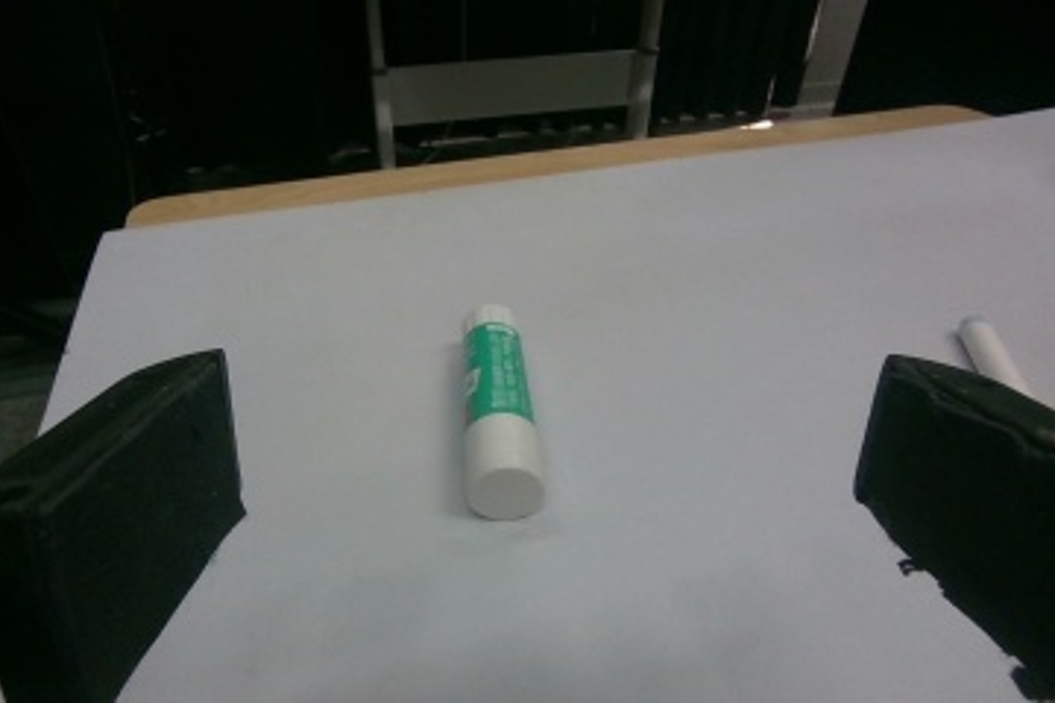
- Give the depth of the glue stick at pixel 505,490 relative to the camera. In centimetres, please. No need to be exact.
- Its depth is about 21 centimetres.
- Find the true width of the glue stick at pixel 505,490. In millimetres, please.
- I'd estimate 23 millimetres.
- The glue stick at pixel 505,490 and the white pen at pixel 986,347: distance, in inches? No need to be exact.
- Somewhere around 9 inches.
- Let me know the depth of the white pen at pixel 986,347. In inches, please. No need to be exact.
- About 11 inches from the camera.
